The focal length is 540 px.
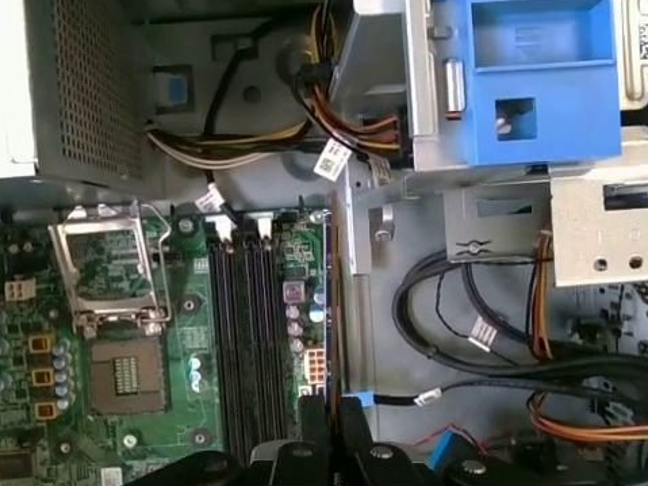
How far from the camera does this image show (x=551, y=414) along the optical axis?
31.4 cm

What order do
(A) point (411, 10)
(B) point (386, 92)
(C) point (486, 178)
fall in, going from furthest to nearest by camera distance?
(B) point (386, 92) → (C) point (486, 178) → (A) point (411, 10)

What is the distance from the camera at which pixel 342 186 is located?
0.303 metres

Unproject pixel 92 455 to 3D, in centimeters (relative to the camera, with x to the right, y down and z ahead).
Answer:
(-12.9, 11.8, 28.8)

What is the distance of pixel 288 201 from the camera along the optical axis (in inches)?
11.82

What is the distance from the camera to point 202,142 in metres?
0.282

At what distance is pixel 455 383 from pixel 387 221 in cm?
9.8

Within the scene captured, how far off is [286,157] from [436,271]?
0.344 ft

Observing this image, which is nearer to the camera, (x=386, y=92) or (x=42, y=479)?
(x=386, y=92)

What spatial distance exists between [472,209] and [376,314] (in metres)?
0.089

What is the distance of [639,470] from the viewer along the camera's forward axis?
9.33 inches

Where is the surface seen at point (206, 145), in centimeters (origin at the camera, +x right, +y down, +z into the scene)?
(-6.3, -5.2, 28.2)

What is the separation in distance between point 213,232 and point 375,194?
96 millimetres

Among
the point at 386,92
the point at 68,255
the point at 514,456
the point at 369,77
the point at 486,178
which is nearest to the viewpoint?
the point at 486,178

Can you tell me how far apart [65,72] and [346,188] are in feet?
0.543

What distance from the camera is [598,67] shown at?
5.59 inches

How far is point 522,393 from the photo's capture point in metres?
0.313

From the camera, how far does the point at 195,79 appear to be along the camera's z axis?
29.5 centimetres

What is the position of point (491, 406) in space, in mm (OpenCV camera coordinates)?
(97, 95, 315)

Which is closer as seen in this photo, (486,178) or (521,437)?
(486,178)

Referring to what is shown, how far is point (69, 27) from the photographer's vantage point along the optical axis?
17.4cm

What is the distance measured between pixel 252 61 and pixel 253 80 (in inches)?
0.42

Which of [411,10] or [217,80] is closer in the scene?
[411,10]
